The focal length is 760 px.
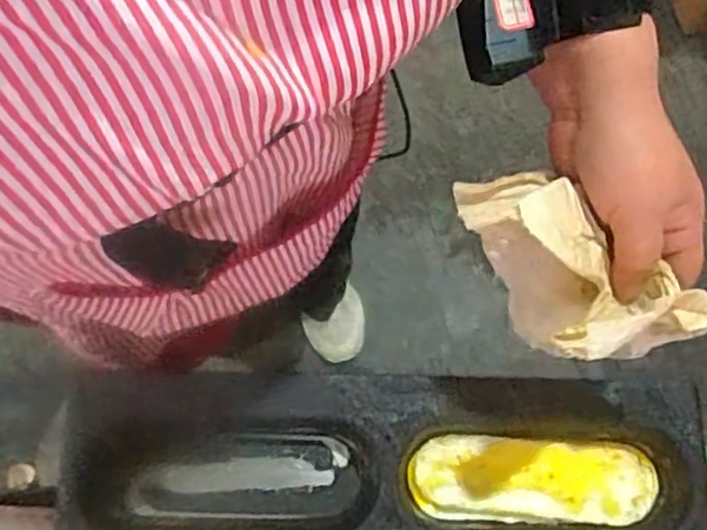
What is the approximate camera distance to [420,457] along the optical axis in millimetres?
498

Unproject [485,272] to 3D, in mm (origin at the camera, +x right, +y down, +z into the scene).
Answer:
(233, 13, 1336)

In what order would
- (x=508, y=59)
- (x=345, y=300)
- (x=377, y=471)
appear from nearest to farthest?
(x=508, y=59)
(x=377, y=471)
(x=345, y=300)

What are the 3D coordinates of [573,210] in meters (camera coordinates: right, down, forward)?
(0.111, -0.027, 0.382)

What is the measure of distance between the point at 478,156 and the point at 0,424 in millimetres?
910

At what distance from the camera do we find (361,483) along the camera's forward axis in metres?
0.507

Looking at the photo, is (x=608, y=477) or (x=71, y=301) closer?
(x=71, y=301)

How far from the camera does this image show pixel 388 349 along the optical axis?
125.7cm

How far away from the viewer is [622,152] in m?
0.366

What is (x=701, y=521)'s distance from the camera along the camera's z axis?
0.474 m

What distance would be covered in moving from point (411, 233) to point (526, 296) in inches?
35.15

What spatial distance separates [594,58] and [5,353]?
113.2 cm

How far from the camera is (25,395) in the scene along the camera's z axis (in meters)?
1.217

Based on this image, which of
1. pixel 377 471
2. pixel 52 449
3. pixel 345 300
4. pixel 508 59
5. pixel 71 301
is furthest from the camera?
pixel 345 300

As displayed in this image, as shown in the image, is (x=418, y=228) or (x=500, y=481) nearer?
(x=500, y=481)

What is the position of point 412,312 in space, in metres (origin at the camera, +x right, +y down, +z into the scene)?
(0.101, 0.081, 1.298)

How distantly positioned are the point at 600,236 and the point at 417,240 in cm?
96.7

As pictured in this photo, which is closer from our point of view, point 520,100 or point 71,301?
point 71,301

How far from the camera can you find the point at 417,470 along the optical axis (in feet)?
1.631

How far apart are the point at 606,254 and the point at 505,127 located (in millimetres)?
981

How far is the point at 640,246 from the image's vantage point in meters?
0.374

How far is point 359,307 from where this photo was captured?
1.256 metres

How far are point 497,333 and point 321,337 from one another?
0.997ft
